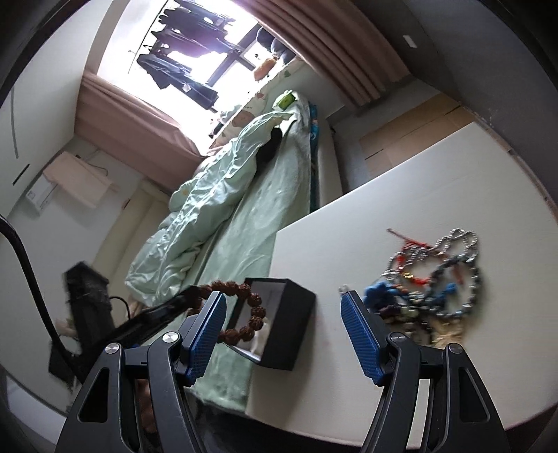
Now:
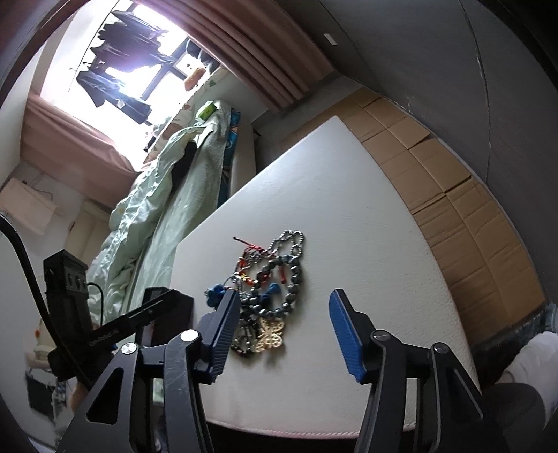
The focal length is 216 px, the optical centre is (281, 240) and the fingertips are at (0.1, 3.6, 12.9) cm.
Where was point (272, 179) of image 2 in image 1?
[417, 175]
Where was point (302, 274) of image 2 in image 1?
[481, 276]
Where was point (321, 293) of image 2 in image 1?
[504, 296]
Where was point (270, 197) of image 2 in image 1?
[423, 192]
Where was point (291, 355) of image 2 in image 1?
[475, 361]
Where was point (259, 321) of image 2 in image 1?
[434, 323]
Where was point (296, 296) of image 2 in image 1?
[477, 297]
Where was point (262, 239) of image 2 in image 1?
[421, 235]
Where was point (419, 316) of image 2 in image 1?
out of view
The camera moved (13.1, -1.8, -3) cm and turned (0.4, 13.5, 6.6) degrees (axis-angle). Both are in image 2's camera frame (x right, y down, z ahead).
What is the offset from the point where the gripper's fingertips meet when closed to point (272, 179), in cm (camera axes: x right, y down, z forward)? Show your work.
In image 1: (417, 175)
Lens distortion: too large to triangulate
Depth ≈ 30.5 cm
Right of the camera ≈ -1.4 cm
Down from the camera ≈ -8.8 cm
From the fingertips = (right, down, depth) − fingertips = (-1.4, -8.8, 30.5) − (0.1, 3.6, 12.9) = (-1.5, -12.4, 17.6) cm
If I closed now, would that point be between the fingertips? no
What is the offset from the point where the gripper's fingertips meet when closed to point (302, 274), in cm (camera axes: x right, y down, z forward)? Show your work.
In image 1: (481, 276)
Lens distortion: too large to triangulate
Depth ≈ 20.0 cm
Right of the camera ≈ 2.0 cm
Down from the camera ≈ 3.3 cm
From the fingertips = (right, down, depth) − fingertips = (2.0, 3.3, 20.0) − (0.1, 3.6, 12.9) = (1.9, -0.3, 7.1) cm
If I closed now, would that point be between the fingertips? no
